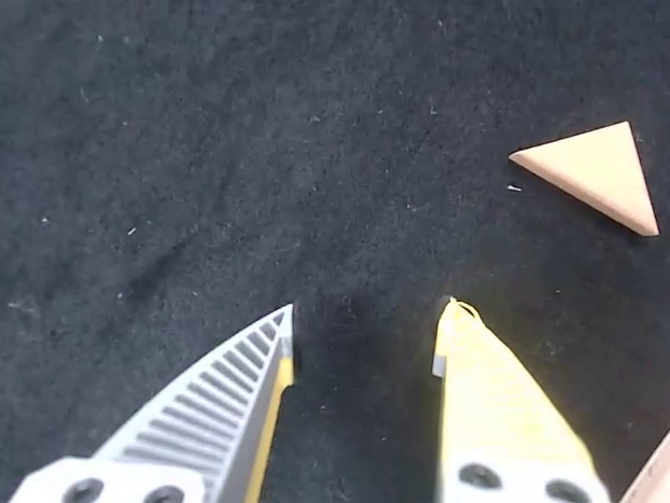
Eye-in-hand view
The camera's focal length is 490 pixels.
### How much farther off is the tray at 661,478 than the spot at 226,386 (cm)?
About 4.9 centimeters.

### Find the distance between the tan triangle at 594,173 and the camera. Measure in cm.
About 14.4 centimeters.

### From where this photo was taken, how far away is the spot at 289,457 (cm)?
About 14.5 centimeters.

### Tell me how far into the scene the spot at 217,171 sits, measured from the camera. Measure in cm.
About 14.5 centimeters.

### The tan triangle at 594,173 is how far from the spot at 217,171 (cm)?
About 11.0 centimeters.

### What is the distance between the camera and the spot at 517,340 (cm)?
About 15.0 centimeters.

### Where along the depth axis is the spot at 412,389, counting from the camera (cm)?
About 14.8 centimeters.

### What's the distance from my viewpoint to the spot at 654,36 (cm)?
About 15.4 centimeters.

